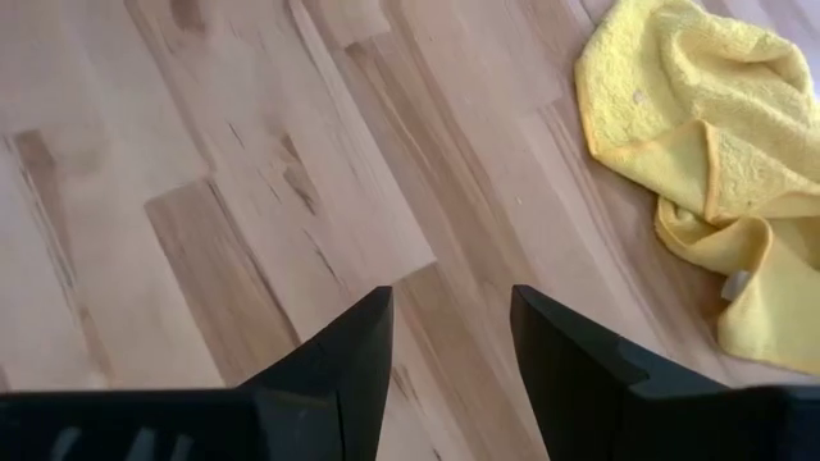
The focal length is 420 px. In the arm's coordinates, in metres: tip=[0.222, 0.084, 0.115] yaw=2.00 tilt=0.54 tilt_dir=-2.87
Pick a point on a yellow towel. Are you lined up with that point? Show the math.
Yellow towel: at (698, 167)
Spot straight below the gripper: (412, 304)
Error right in the picture ≈ 0.181 m
Error up in the picture ≈ 0.085 m
Picture right, in the arm's axes = (cos(yaw), sin(yaw)) = (cos(2.00), sin(2.00)) = (-0.416, 0.909)
Picture up, in the arm's axes = (-sin(yaw), cos(yaw)) = (-0.909, -0.416)
Move = error right · picture right + error up · picture up = 0.181 · (-0.416, 0.909) + 0.085 · (-0.909, -0.416) = (-0.153, 0.129) m
Target = tip + move = (0.222, 0.084) + (-0.153, 0.129) = (0.069, 0.213) m
Length of the move = √((-0.153)² + 0.129²) = 0.200 m
Lined up (within 0.02 m)? 0.200 ≥ 0.02, so no
